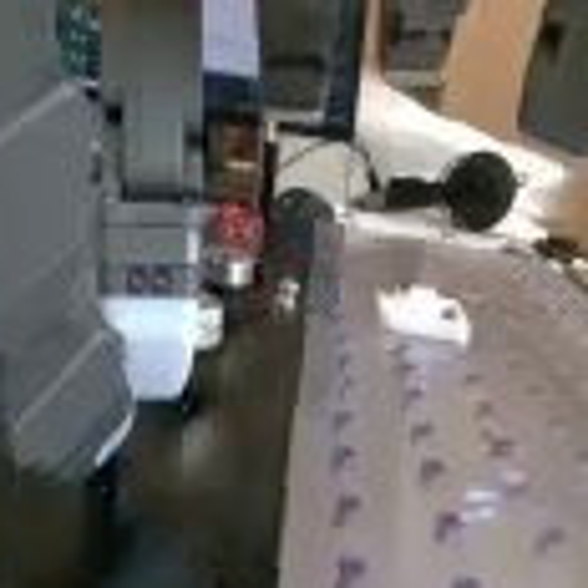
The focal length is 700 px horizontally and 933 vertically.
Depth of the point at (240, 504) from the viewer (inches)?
5.9 inches
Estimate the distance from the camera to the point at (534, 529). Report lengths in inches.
6.9 inches
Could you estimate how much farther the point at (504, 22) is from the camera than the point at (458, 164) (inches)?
58.4 inches
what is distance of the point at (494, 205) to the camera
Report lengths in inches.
44.2 inches
